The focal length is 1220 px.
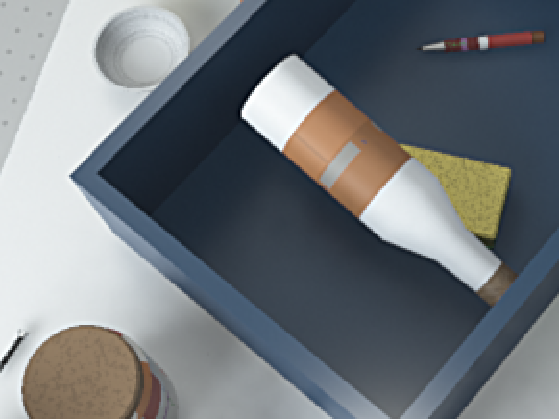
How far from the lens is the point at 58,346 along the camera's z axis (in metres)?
0.835

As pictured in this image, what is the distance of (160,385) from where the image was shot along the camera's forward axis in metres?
0.865

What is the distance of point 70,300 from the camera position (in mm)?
964

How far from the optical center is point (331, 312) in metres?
0.929

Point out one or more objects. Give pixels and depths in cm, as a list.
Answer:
- pen (486, 41): 98.0 cm
- jar (98, 398): 81.9 cm

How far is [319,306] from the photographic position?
0.932 metres

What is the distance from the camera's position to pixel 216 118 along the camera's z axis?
957 mm
